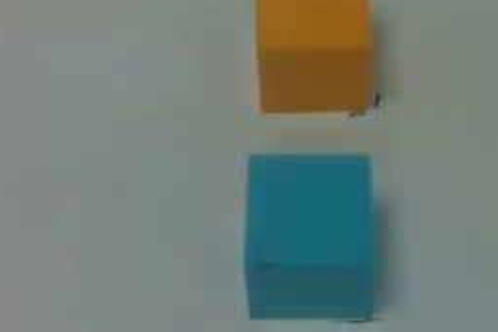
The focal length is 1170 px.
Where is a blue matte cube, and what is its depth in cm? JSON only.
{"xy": [308, 202], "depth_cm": 37.2}
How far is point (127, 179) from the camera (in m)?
0.423
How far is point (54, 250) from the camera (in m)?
0.406
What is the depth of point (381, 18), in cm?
47.0
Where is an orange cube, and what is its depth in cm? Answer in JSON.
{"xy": [312, 6], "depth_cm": 41.9}
